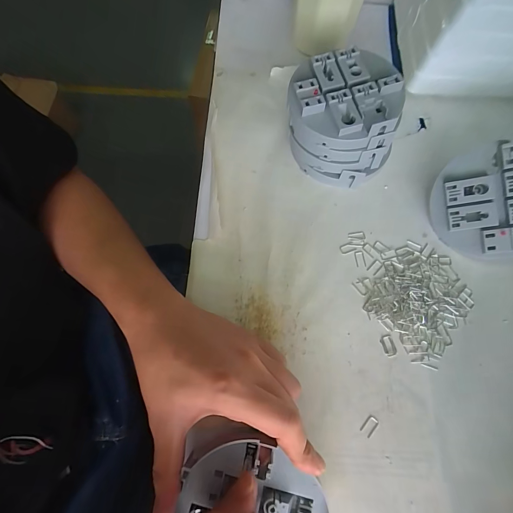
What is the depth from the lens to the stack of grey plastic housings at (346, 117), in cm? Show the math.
Opposite edges: (349, 48), (349, 187)
Physical size across the view ≈ 13.7 cm
Size in the image = 187 - 48 = 139 px
Focal length ≈ 310 px
Distance from the camera = focal length × physical size / size in the image = 310 × 13.7 / 139 = 30.6 cm
